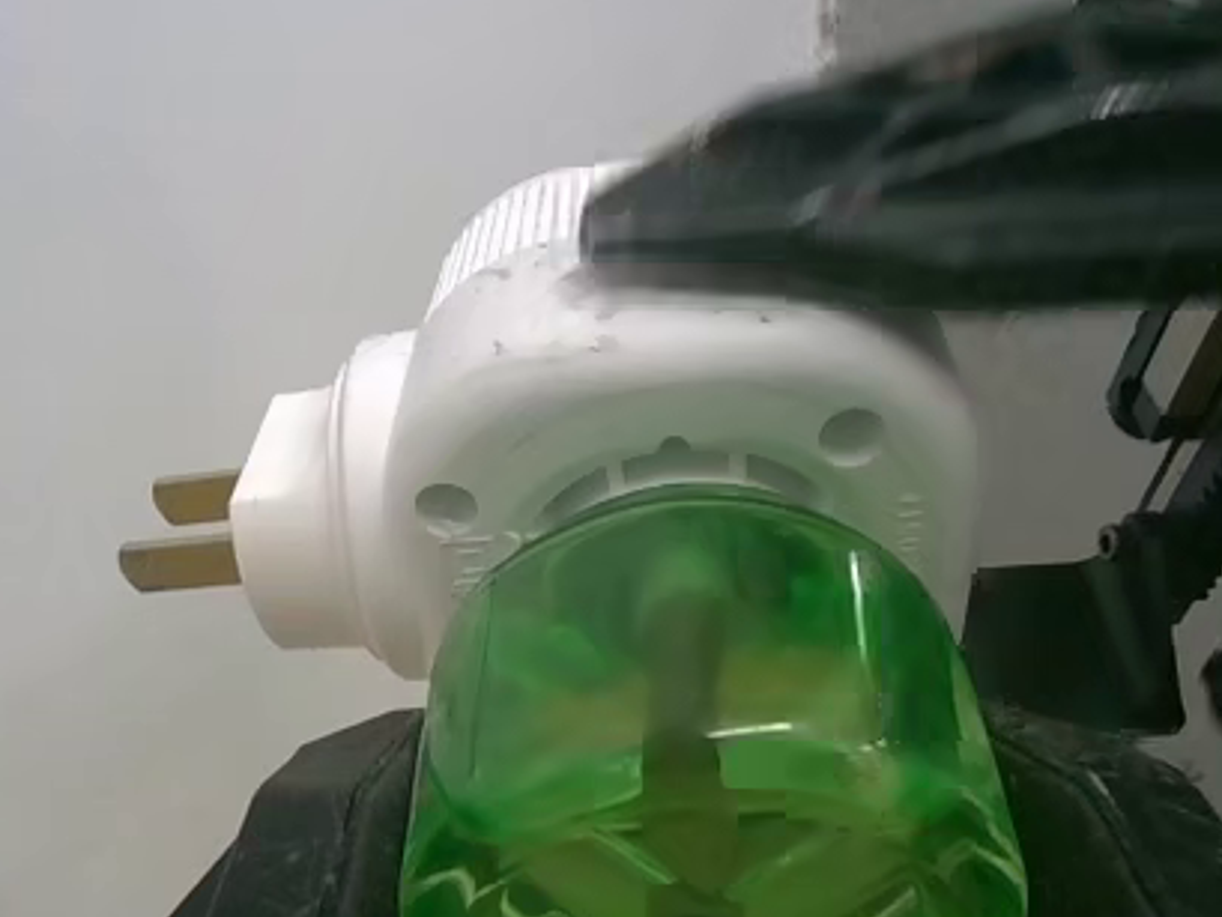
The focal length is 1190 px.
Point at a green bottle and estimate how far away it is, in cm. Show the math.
Pixel: (709, 861)
Opposite edges: (416, 791), (999, 791)
Apparent span = 999 - 416 = 583 px
Actual span ≈ 3.7 cm
Distance = focal length * actual span / apparent span = 1190 * 3.7 / 583 = 7.6 cm
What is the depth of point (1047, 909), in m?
0.076
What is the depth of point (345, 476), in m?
0.102
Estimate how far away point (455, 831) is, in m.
0.074
